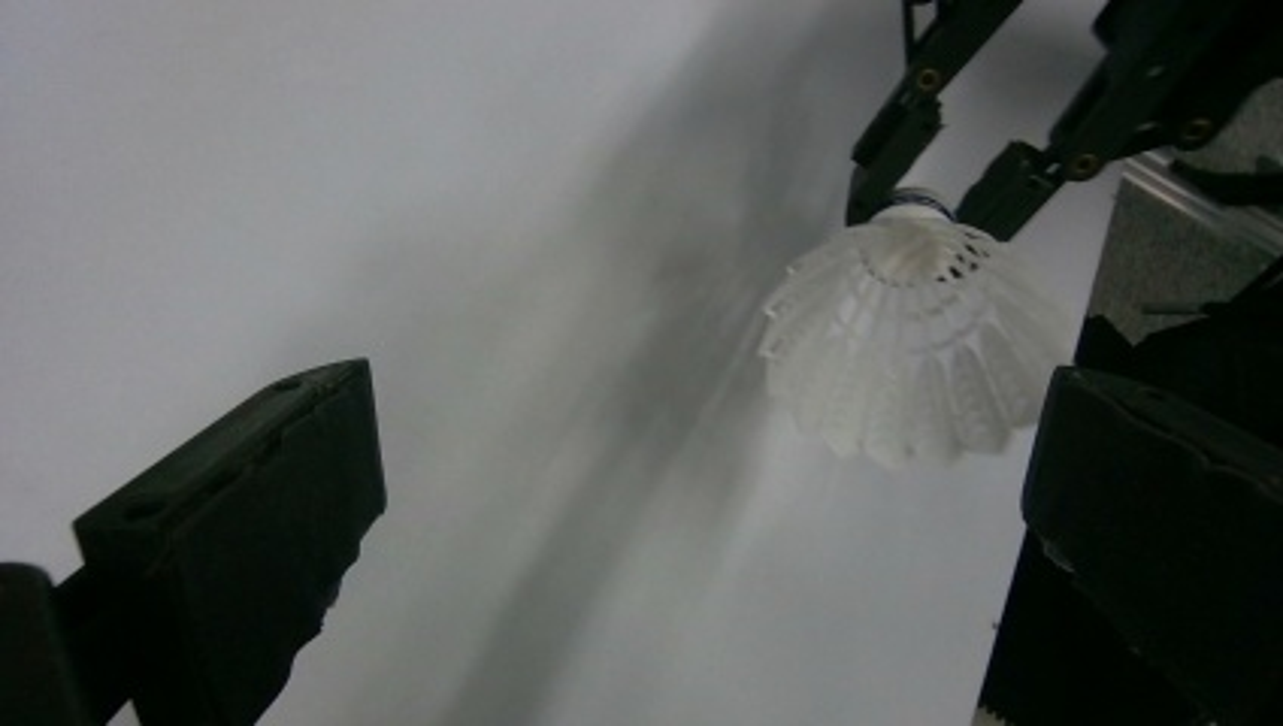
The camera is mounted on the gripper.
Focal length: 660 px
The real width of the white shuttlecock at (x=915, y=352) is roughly 7 centimetres.
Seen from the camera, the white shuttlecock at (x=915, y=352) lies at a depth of 17 centimetres.
